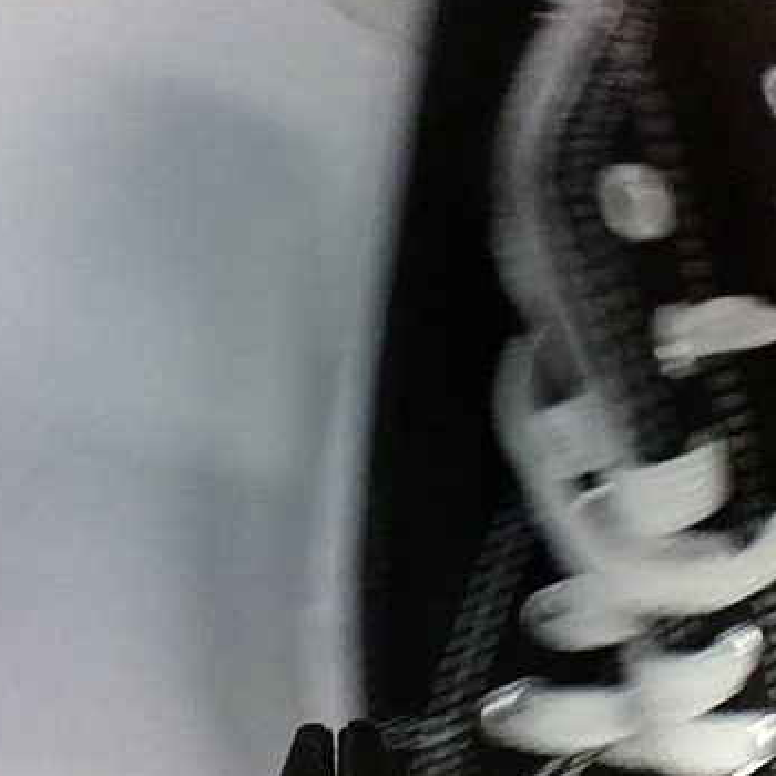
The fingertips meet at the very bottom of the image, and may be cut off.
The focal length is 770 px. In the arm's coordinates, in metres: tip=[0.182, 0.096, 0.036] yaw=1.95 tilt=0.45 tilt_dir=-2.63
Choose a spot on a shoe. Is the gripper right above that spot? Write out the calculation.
Shoe: at (630, 562)
Where the gripper would land: (362, 695)
Error right in the picture: about 0.033 m
Error up in the picture: about 0.027 m
Picture right, in the arm's axes = (cos(yaw), sin(yaw)) = (cos(1.95), sin(1.95)) = (-0.370, 0.929)
Picture up, in the arm's axes = (-sin(yaw), cos(yaw)) = (-0.929, -0.370)
Move = error right * picture right + error up * picture up = 0.033 * (-0.370, 0.929) + 0.027 * (-0.929, -0.370) = (-0.037, 0.021) m
Target = tip + move = (0.182, 0.096) + (-0.037, 0.021) = (0.145, 0.117) m
Distance to move = sqrt((-0.037)^2 + 0.021^2) = 0.043 m
Lined up (within 0.02 m)? 0.043 >= 0.02, so no
